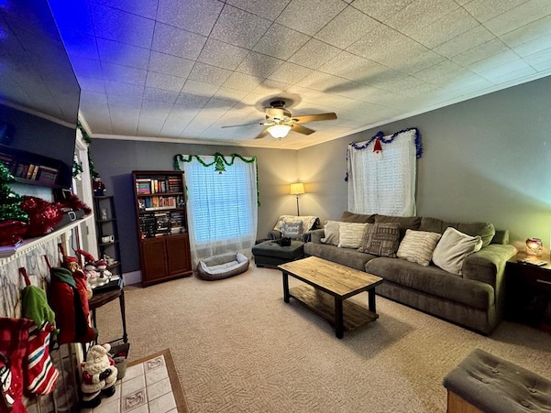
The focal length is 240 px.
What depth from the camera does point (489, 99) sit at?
2832 mm

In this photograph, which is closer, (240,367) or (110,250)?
(240,367)

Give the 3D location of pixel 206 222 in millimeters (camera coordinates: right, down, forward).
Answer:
(-1353, 302, 4620)

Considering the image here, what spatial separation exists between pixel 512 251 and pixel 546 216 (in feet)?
1.69

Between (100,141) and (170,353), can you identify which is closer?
(170,353)

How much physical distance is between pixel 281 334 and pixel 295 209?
3723mm

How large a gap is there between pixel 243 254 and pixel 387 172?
3.15m

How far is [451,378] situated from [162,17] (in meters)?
2.55

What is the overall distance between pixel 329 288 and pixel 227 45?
87.7 inches

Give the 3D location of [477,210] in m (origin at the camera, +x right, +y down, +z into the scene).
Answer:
(2.55, 0.04, 3.04)

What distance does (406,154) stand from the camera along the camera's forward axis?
366 cm

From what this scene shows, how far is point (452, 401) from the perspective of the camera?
1.29 meters

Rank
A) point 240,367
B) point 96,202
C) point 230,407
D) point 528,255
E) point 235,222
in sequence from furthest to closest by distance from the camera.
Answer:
point 235,222 > point 96,202 > point 528,255 > point 240,367 > point 230,407

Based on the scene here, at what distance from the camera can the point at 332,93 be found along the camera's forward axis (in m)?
2.58

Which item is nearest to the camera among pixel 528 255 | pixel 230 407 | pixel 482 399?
pixel 482 399

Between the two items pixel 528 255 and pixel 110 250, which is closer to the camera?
pixel 528 255

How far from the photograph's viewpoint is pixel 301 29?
4.97ft

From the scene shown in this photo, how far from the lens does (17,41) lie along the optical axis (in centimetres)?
85

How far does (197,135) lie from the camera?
4.03m

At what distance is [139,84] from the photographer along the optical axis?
82.6 inches

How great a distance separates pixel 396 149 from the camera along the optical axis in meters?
3.77

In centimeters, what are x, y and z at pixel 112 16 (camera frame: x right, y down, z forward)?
(-90, -105, 128)

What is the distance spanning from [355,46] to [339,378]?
2.47m
